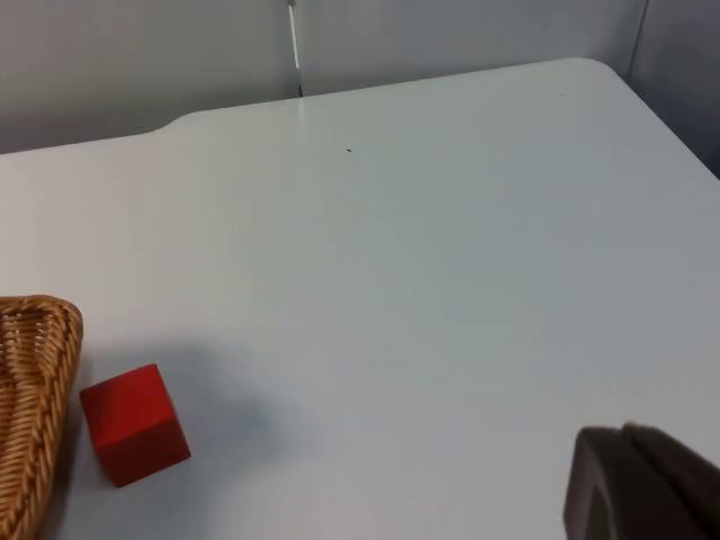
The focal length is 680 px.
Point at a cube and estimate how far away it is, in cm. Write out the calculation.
Pixel: (134, 422)
Endpoints: (114, 377), (151, 473)
Apparent span = sqrt((151 - 114)^2 + (473 - 377)^2) = 103 px
Physical span ≈ 6.6 cm
Distance from the camera = focal length * physical span / apparent span = 680 * 6.6 / 103 = 43.6 cm
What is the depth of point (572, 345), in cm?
51.0
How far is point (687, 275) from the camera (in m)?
0.558
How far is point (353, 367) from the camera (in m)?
0.505
